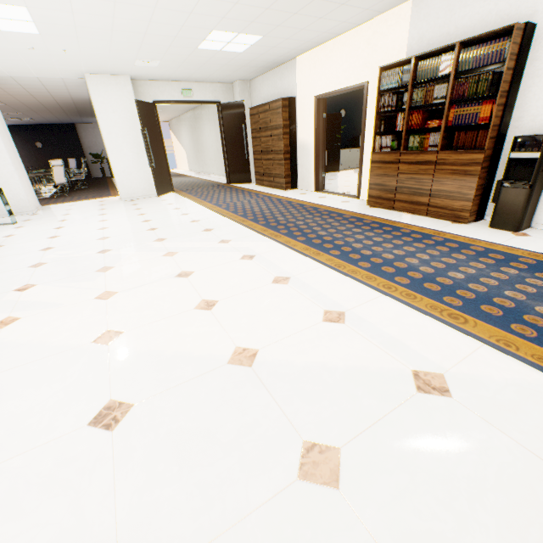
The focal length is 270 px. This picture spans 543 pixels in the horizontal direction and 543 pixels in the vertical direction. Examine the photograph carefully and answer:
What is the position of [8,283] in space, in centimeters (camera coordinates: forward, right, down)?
(299, -290, 14)

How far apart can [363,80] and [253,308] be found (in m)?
5.15

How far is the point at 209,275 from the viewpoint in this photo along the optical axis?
2.85m

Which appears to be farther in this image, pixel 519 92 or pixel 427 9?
pixel 427 9

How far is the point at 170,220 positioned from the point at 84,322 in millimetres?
3388

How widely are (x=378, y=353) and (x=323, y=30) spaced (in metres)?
5.91

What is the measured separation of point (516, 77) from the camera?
3.18m

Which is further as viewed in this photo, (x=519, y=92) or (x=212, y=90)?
(x=212, y=90)

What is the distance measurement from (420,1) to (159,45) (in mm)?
4427

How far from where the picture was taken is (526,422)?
1222 millimetres

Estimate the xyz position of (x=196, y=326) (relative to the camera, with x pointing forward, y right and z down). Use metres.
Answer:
(2.04, -0.57, 0.41)

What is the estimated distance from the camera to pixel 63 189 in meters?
11.6

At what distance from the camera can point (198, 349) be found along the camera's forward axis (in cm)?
181

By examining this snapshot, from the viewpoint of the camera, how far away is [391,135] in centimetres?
451

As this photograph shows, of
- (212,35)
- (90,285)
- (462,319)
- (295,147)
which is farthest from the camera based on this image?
(295,147)

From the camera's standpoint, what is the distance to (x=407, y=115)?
415cm

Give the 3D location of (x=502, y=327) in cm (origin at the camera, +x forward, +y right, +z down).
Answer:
(179, 153, 37)

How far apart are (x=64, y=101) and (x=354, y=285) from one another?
12.2 meters

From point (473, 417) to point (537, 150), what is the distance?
3389mm

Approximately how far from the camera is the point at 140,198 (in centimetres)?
798

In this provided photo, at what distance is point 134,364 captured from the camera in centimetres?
172

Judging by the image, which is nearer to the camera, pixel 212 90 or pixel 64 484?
pixel 64 484

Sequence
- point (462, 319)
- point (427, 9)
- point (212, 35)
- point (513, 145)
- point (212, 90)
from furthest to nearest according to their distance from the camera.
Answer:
1. point (212, 90)
2. point (212, 35)
3. point (427, 9)
4. point (513, 145)
5. point (462, 319)
